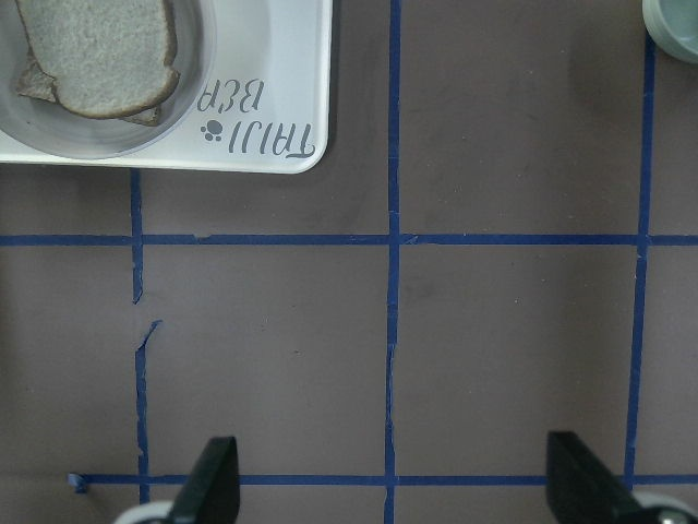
### Tell me the distance from the camera to the spot at 392,149. I need it in centimeters. A rough figure will do.
approximately 47 centimetres

### Let me check the distance from the spot at 371,491 to the spot at 392,149. I need it in centimeters. A rough figure will do.
approximately 34 centimetres

### What distance separates the spot at 375,357 from the camera (centimeters)? A rough figure will do.
approximately 49 centimetres

### Given 98 centimetres, is the spot at 544,79 nearer the camera than that? True or false?
true

### Say the depth of the spot at 587,255. I need it in centimeters. A rough figure will do.
approximately 48 centimetres

### In this photo, does the spot at 371,491 lie less than 70 centimetres from the point the shot was taken from? True or false?
true

### So how far away from us is the spot at 585,19 in this picture (centimeters)? A rough figure will do.
approximately 46 centimetres

